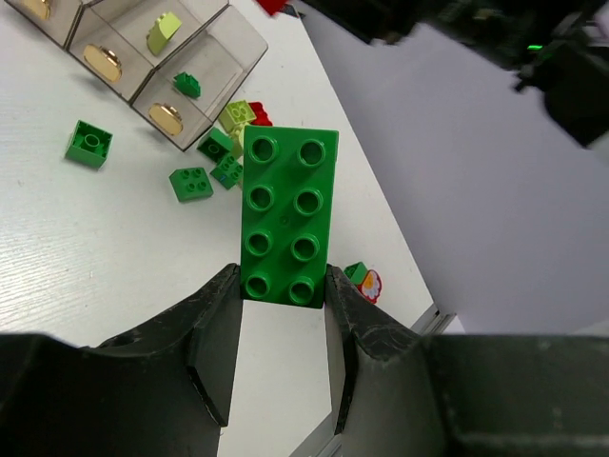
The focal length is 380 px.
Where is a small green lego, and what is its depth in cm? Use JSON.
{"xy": [186, 84], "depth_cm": 47.1}
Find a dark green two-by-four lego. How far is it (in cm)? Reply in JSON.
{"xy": [288, 216], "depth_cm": 13.0}
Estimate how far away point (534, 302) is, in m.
0.700
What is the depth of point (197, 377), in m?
0.078
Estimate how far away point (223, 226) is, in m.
0.455
